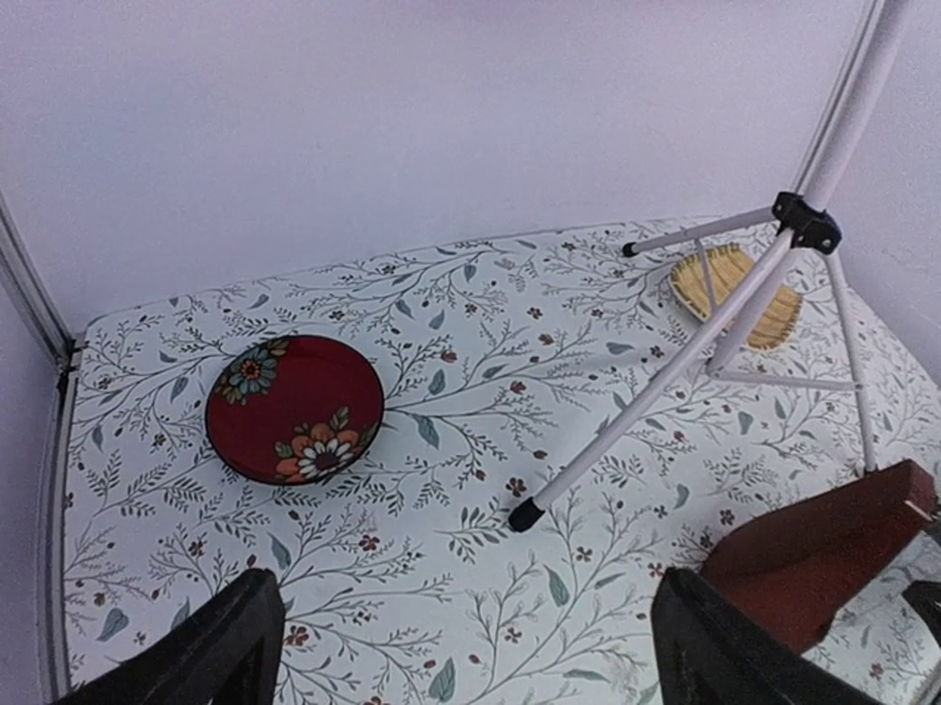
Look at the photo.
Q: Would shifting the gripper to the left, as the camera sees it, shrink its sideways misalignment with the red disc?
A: yes
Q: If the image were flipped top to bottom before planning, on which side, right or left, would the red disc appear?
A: left
